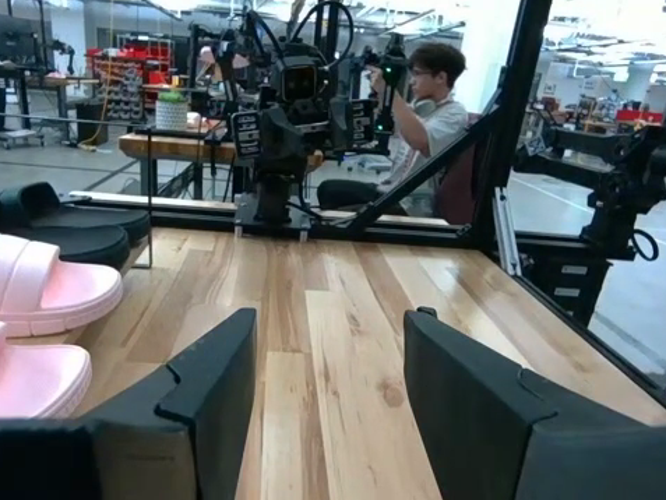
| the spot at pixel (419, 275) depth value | 66.3 cm |
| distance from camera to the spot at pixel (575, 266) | 82.9 cm |
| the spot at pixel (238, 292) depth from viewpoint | 54.1 cm |
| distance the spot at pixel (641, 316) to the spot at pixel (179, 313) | 301.7 cm |
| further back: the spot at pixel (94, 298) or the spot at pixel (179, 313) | the spot at pixel (179, 313) |
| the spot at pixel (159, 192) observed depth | 195.7 cm |
